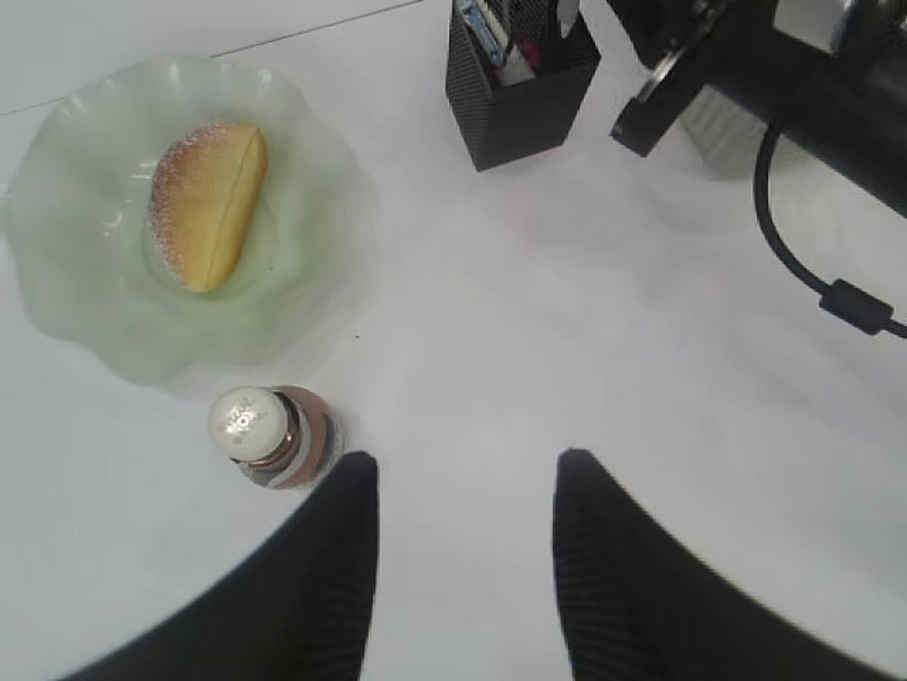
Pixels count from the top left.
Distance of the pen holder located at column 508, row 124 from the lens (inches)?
Roughly 18.0 in from the viewpoint.

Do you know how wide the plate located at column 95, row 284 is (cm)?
Probably around 21.4 cm.

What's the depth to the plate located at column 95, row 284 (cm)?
Depth: 45.7 cm.

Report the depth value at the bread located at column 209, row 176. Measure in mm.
Its depth is about 441 mm.

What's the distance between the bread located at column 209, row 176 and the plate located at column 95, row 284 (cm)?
Best guess: 10.5 cm.

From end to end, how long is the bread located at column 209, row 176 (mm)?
105 mm or so.

